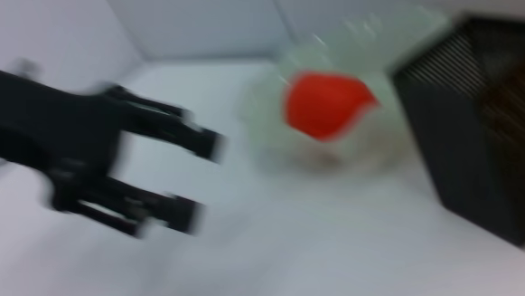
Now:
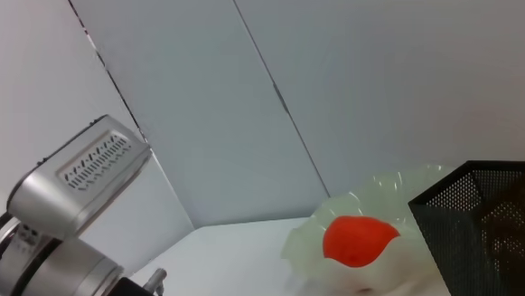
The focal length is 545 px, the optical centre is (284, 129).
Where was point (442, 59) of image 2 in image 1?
out of view
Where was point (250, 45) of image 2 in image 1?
out of view
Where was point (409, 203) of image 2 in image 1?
[392, 77]
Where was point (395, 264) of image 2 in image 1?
[367, 136]
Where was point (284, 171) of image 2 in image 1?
[242, 9]
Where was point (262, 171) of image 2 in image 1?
[218, 9]
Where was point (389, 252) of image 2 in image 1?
[362, 124]
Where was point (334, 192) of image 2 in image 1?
[301, 35]
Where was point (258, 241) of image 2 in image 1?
[216, 89]
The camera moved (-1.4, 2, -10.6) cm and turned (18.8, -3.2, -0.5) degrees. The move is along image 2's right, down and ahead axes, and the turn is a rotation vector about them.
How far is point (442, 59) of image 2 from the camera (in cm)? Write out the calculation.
Match in image 1: out of view, so can't triangulate
Depth by eye ≈ 61.3 cm
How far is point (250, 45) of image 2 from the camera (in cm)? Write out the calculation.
Match in image 1: out of view, so can't triangulate
Depth by eye ≈ 79.6 cm
